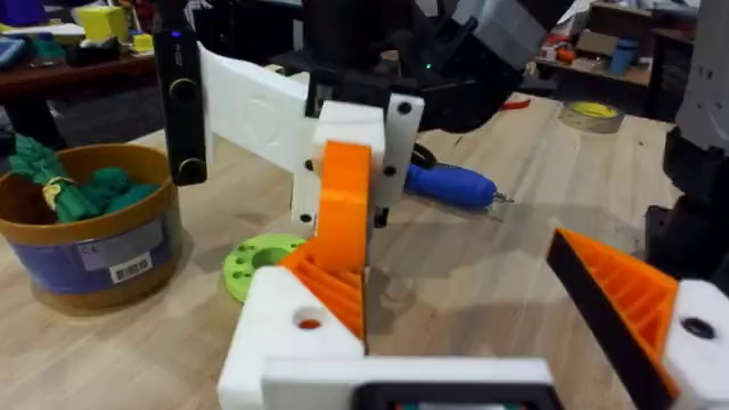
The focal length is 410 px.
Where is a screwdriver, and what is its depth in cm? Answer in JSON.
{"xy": [449, 183], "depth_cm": 50.4}
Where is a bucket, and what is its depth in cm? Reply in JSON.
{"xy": [88, 232], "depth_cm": 30.5}
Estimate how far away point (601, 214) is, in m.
0.526
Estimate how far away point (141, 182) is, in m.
0.418
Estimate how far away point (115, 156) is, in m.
0.409
